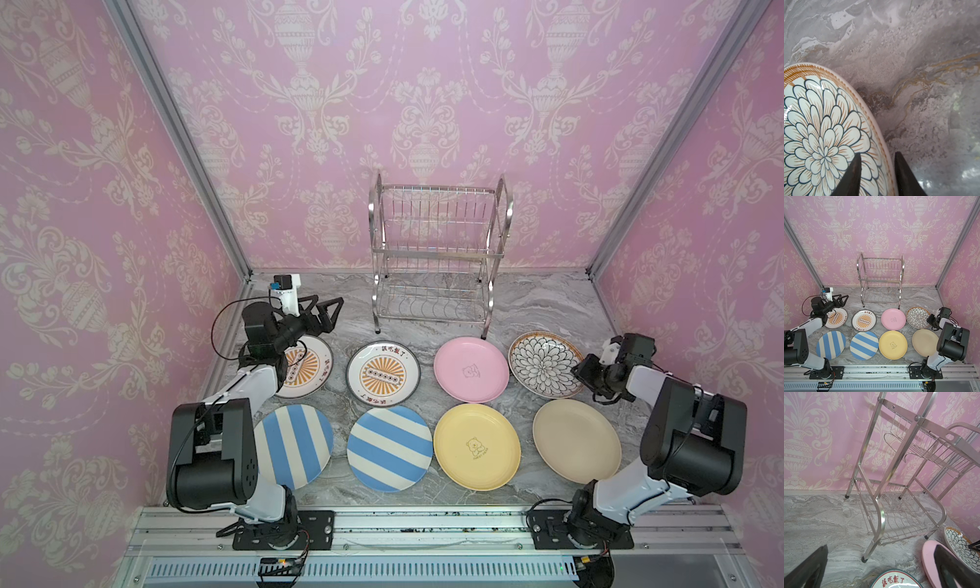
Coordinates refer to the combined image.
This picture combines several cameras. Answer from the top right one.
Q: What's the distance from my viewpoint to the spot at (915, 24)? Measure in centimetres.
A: About 10.1 centimetres.
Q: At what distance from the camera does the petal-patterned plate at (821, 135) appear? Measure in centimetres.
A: About 14.1 centimetres.
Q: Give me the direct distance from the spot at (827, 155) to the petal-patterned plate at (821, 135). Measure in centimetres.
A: About 2.5 centimetres.
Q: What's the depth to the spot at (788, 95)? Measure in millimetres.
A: About 141 millimetres.
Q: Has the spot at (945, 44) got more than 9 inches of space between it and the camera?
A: No.
